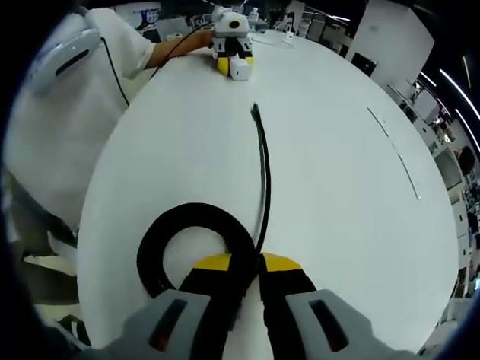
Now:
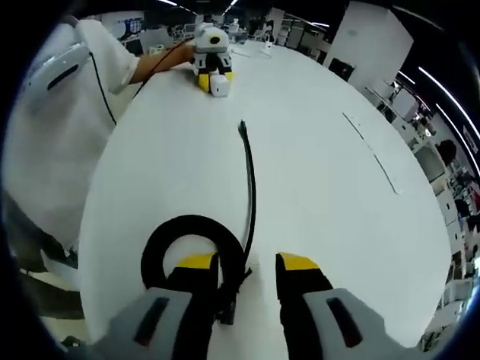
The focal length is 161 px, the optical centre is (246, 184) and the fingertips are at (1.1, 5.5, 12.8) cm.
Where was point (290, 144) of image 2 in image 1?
[311, 133]
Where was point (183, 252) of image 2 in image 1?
[187, 245]
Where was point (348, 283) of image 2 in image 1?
[351, 288]
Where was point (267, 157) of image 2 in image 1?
[285, 144]
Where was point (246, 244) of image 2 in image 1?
[258, 239]
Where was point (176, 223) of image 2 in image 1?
[180, 212]
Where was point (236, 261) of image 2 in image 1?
[247, 258]
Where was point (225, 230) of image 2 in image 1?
[235, 221]
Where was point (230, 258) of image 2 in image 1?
[239, 254]
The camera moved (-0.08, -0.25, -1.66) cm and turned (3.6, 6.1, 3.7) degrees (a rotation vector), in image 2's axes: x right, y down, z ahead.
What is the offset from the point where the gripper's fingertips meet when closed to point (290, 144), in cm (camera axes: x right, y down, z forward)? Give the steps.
Same point in image 1: (311, 133)
Lens distortion: small
Without the rotation = (311, 133) rotated by (-3.6, -6.1, -3.7) degrees = (288, 142)
Shift in x = 288 - 290 = -2 px, too small to triangulate
Estimated depth: about 25.1 cm
Right of the camera: about 7.3 cm
Down from the camera: about -6.6 cm
From the fingertips = (right, down, depth) - fingertips = (7.3, -6.6, 25.1) - (1.1, 5.5, 12.8) = (6.2, -12.1, 12.3) cm
If I closed now, would that point be between the fingertips? no
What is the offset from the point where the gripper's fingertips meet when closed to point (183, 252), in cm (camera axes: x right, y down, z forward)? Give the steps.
Same point in image 1: (187, 245)
Lens distortion: too large to triangulate
Estimated depth: about 13.5 cm
Right of the camera: about -6.0 cm
Down from the camera: about 6.5 cm
From the fingertips = (right, down, depth) - fingertips = (-6.0, 6.5, 13.5) - (1.1, 5.5, 12.8) = (-7.1, 1.0, 0.7) cm
If I closed now, would that point be between the fingertips? no
